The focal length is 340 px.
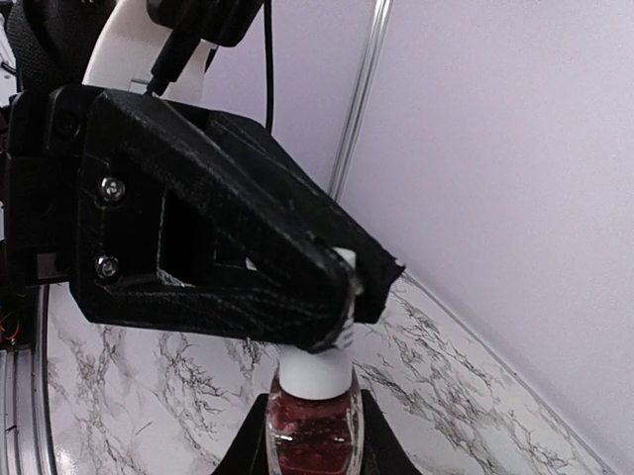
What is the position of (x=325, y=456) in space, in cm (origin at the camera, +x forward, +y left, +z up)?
(6.2, -0.4, -4.7)

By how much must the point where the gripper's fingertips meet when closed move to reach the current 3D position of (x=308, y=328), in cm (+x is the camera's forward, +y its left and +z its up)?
(-3.3, 0.1, 3.5)

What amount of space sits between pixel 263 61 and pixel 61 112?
684 mm

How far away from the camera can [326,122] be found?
2.768 feet

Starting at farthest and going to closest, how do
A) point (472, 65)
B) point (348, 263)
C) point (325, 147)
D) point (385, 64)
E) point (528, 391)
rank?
point (325, 147) → point (385, 64) → point (472, 65) → point (528, 391) → point (348, 263)

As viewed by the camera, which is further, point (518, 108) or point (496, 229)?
point (496, 229)

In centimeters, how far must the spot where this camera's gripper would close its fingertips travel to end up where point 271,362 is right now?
40.5

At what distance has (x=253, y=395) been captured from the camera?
0.417m

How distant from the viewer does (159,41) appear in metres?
0.105

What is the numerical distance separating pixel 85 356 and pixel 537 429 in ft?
2.347

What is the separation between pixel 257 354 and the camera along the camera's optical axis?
0.479 meters

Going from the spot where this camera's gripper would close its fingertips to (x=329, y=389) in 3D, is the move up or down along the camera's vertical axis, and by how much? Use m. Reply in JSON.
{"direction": "up", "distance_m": 0.018}

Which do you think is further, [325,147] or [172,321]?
[325,147]

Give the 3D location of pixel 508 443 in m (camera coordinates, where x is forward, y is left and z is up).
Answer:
(0.395, -0.309, -0.323)

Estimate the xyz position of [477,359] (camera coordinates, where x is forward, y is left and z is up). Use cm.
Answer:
(55.0, -31.4, -23.1)

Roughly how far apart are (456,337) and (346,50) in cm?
69.9

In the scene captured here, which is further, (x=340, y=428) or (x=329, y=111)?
(x=329, y=111)

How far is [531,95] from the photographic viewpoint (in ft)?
1.605

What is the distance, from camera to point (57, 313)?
0.434 m

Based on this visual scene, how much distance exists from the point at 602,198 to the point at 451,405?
413 millimetres

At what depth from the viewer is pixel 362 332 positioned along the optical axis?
56.1 centimetres

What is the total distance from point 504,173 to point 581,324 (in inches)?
12.19

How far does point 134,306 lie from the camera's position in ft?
0.262

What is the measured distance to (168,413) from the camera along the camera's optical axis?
14.23 inches

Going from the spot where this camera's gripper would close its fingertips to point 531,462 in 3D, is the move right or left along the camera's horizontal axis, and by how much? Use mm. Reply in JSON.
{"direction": "right", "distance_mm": 341}

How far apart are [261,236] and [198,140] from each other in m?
0.029

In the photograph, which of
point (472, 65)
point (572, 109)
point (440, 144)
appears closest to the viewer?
point (572, 109)
